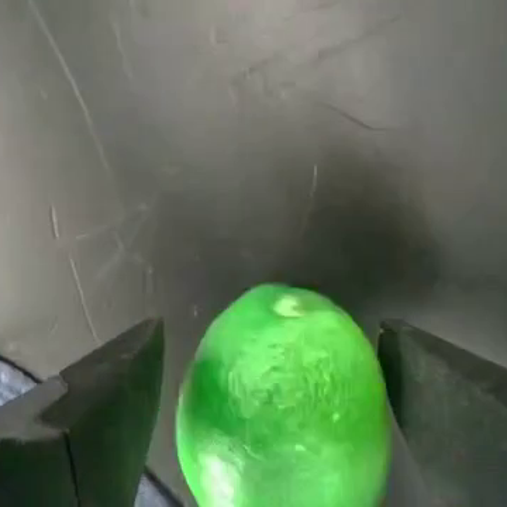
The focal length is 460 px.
How far laterally do the gripper fingers have to travel to be aligned with the green lime at <286, 395>? 0.1 cm to the right
